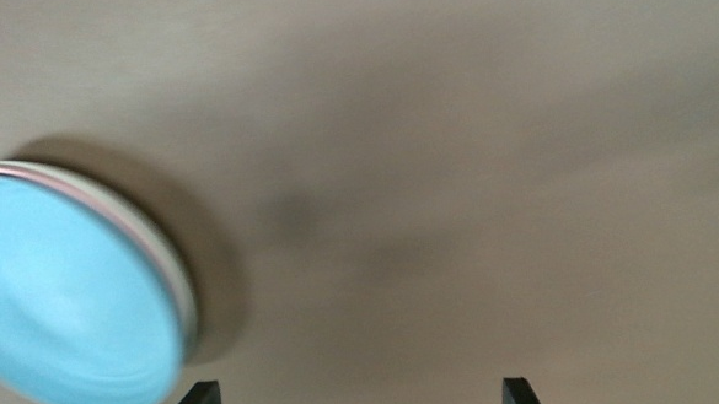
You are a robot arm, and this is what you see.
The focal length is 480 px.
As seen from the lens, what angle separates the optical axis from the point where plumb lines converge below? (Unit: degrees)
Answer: 29
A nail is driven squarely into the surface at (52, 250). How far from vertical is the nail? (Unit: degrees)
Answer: 1
